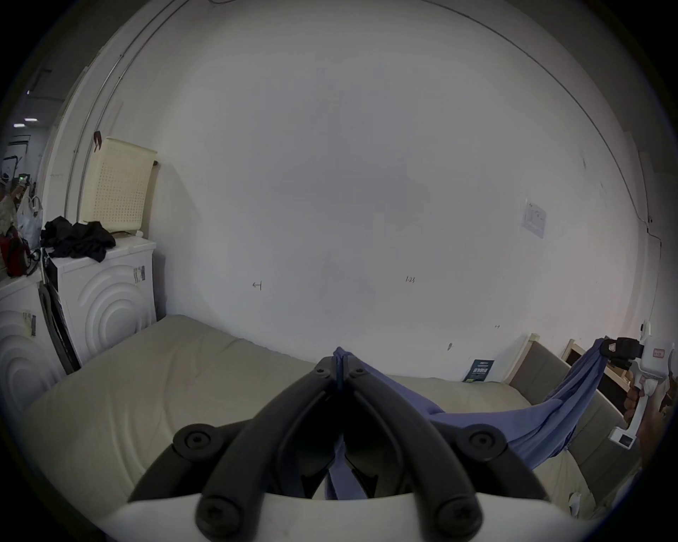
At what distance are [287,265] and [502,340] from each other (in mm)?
1244

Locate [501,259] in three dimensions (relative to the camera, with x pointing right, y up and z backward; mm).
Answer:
(807, 61, -786)

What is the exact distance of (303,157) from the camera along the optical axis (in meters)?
0.742

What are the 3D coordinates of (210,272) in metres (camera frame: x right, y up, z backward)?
(-0.633, -0.004, -0.859)

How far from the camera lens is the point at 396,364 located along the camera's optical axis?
89.8 centimetres

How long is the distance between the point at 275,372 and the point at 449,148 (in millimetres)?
1210

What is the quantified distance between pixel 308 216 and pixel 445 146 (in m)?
0.692

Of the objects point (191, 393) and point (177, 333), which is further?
point (177, 333)

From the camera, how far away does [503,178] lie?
27.81 inches

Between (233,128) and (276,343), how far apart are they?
3.519 feet

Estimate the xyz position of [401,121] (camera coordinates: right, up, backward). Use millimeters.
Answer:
(271, 658, -689)

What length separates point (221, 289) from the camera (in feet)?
2.856

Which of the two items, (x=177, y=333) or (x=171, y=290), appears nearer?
(x=177, y=333)

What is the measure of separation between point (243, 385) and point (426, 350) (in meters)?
0.825

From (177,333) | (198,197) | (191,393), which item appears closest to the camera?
(191,393)

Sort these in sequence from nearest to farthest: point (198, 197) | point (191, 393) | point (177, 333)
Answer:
point (191, 393) → point (177, 333) → point (198, 197)

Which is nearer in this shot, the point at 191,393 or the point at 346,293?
the point at 191,393

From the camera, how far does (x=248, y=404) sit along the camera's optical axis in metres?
0.512

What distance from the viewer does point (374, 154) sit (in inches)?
28.66

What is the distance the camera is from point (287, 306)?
865mm

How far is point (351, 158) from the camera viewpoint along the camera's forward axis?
73.5 centimetres

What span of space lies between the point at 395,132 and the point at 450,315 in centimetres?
86.5

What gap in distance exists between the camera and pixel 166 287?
896mm
